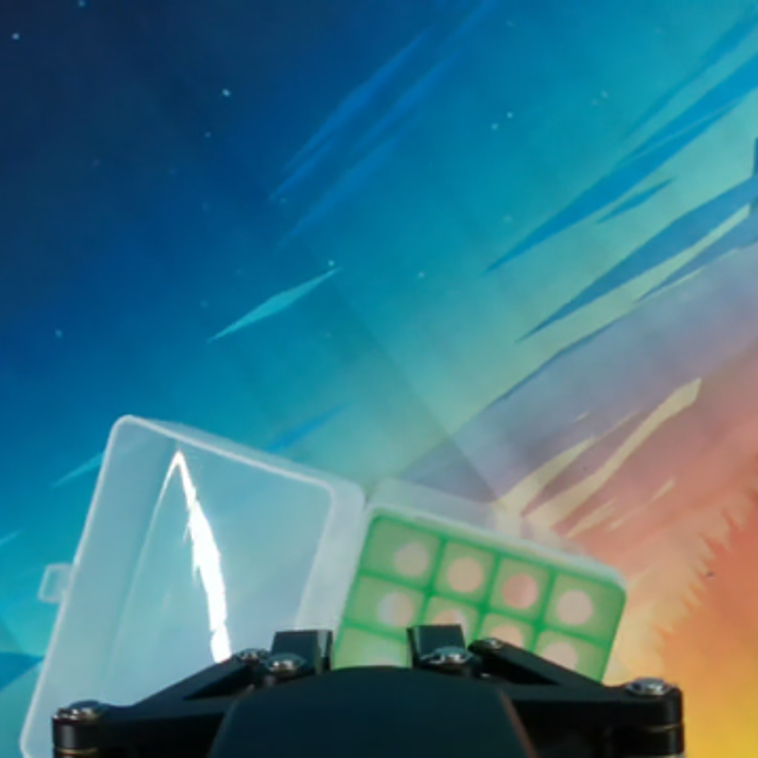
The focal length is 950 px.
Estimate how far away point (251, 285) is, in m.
0.431
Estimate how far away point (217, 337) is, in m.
0.432
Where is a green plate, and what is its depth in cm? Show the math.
Location: (485, 596)
Endpoints: (353, 581), (610, 645)
Span in the image = sqrt((610 - 353)**2 + (645 - 581)**2) = 265 px
Physical span ~ 8.3 cm
Distance = focal length * physical span / span in the image = 950 * 8.3 / 265 = 29.8 cm
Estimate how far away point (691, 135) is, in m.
0.429
